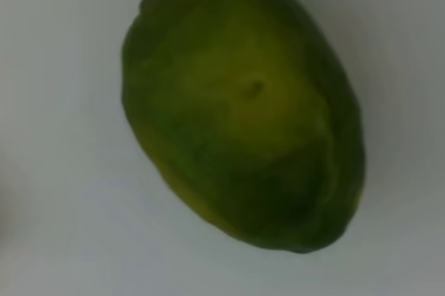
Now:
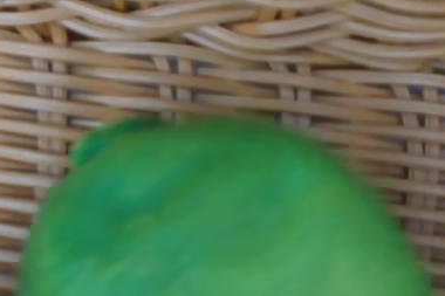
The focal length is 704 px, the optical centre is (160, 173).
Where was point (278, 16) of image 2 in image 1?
out of view
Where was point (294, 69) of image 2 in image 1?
out of view
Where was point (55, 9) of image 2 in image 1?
out of view
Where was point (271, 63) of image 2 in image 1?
out of view
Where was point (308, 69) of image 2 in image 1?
out of view
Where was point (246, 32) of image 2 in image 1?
out of view
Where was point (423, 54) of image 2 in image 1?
out of view
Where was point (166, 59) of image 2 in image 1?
out of view
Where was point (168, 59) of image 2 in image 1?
out of view
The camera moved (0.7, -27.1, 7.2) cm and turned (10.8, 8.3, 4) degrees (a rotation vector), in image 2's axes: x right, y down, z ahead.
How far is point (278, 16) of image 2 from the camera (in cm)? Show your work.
Same point in image 1: out of view, so can't triangulate
Depth: about 13.0 cm
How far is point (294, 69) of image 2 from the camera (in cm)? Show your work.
Same point in image 1: out of view, so can't triangulate
Depth: about 13.9 cm
